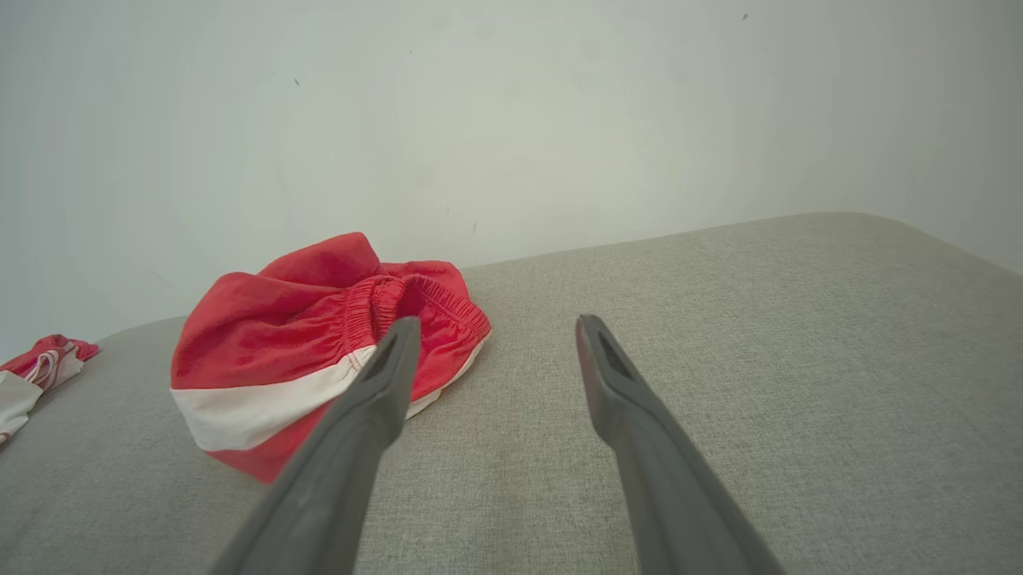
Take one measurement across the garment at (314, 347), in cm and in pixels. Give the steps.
Real span ~ 19.8 cm
Endpoints: (179, 410), (463, 279)
Span in pixels = sqrt((463 - 179)**2 + (410 - 279)**2) = 313 px
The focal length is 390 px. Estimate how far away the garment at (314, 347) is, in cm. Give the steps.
Depth = focal length * real span / span in pixels = 390 * 19.8 / 313 = 24.7 cm
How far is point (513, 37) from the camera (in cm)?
48.7
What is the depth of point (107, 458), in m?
0.272
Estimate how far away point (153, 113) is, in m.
0.555
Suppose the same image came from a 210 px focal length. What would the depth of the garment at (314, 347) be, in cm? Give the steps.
Depth = focal length * real span / span in pixels = 210 * 19.8 / 313 = 13.3 cm
